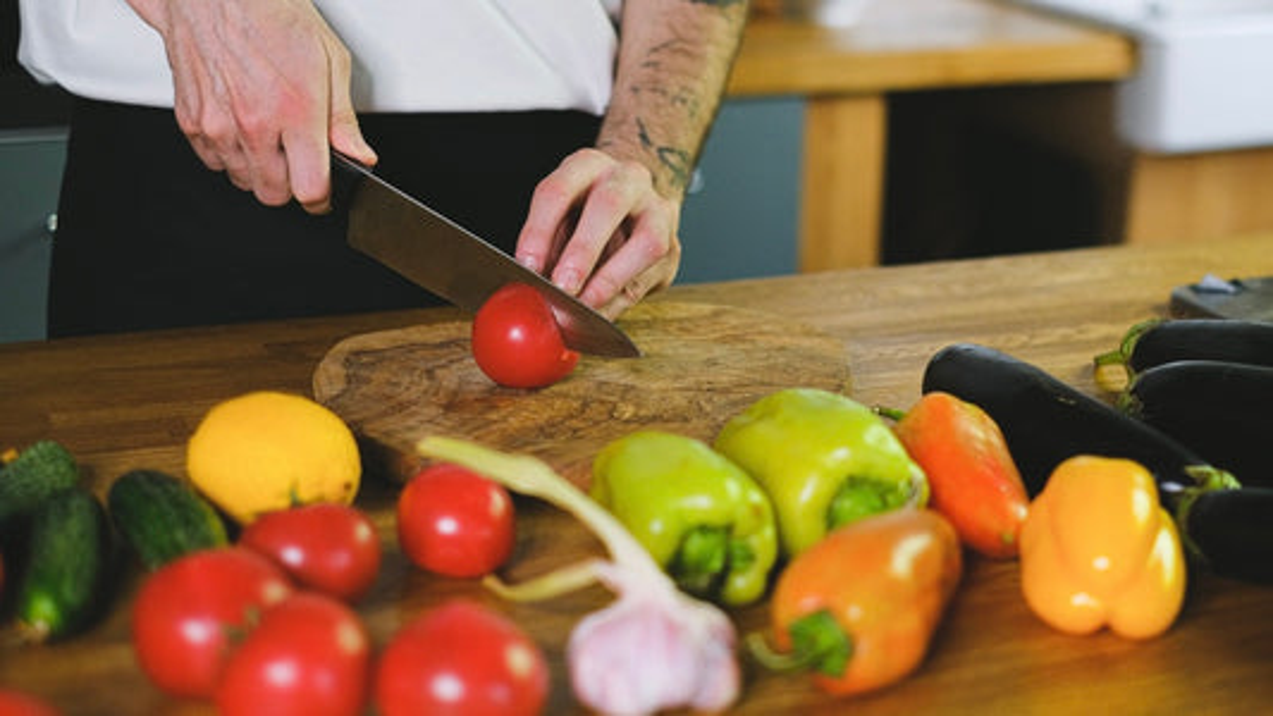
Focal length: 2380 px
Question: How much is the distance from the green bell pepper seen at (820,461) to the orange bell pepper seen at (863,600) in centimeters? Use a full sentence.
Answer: The segment joining the green bell pepper seen at (820,461) and the orange bell pepper seen at (863,600) has a length of 11.4 centimeters.

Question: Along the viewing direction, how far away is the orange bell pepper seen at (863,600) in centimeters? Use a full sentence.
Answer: The photo places the orange bell pepper seen at (863,600) at a depth of 104.8 centimeters.

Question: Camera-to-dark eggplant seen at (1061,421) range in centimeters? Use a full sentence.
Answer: The dark eggplant seen at (1061,421) appears at a camera distance of 123.9 centimeters.

